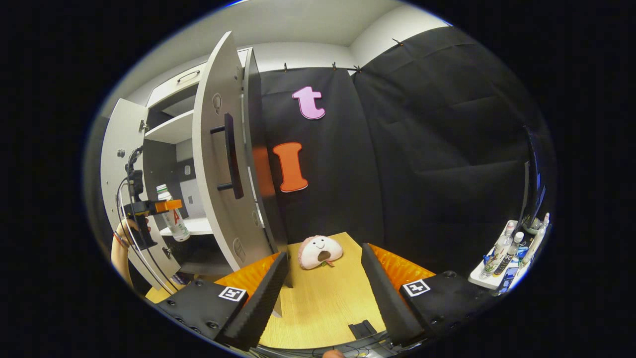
the spot at (403, 188) distance from viewpoint (m):
0.923
straight-line distance the spot at (242, 244) to the spot at (422, 103) (m):
1.124
camera-to-spot at (242, 244) distance (m):
0.266
the spot at (226, 171) depth value (m):
0.275
distance between the spot at (386, 169) and the spot at (403, 188) (m):
0.191
